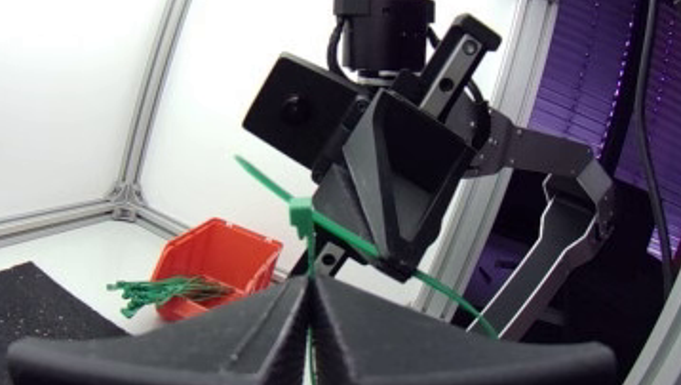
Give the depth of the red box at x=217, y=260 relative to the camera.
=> 30.7 inches.
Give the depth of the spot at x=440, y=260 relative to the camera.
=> 30.6 inches.
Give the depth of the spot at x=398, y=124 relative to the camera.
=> 7.5 inches.
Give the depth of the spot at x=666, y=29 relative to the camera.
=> 76.8 inches.
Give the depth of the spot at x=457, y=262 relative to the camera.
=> 30.4 inches.
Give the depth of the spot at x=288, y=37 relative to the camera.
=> 32.4 inches.
